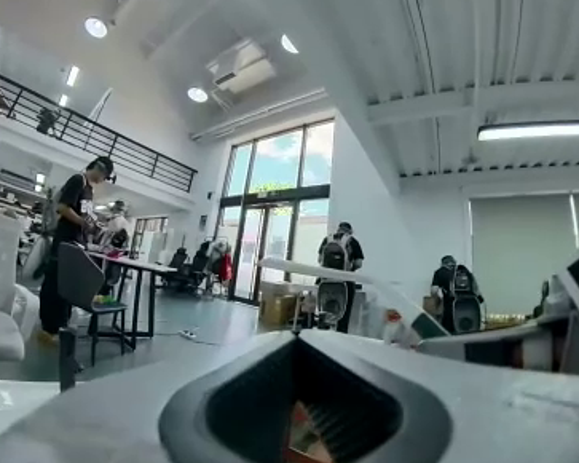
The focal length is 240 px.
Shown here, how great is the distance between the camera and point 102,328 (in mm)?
1830

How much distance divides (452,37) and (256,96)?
5361mm

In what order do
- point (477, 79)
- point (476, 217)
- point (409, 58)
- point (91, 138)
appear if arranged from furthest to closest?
point (91, 138), point (476, 217), point (409, 58), point (477, 79)

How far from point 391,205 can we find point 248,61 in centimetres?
422.3

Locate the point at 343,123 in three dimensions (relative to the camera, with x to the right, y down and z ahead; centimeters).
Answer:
(110.5, -216.5, 447.7)

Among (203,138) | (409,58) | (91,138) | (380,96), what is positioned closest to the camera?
(409,58)

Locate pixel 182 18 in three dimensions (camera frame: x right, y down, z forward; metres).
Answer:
(-2.464, -4.811, 3.970)

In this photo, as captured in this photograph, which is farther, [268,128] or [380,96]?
[268,128]

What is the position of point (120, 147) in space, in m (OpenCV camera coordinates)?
(-4.356, -2.075, 5.159)

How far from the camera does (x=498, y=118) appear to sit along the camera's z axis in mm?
1835

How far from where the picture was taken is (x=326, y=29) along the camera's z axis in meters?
1.274

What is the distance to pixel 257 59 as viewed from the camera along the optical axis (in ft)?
14.290

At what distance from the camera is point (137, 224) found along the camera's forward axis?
7.629 m

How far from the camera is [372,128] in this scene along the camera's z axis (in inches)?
86.43

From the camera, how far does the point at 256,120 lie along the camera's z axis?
5.820 meters

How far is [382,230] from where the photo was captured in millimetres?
3777

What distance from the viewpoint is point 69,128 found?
13.344 ft

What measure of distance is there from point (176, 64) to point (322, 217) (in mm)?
5753

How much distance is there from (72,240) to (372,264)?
379.5cm

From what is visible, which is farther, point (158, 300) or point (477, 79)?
point (158, 300)

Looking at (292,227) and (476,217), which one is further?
(292,227)

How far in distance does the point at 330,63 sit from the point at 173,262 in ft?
17.774

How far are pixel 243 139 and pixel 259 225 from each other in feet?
8.493
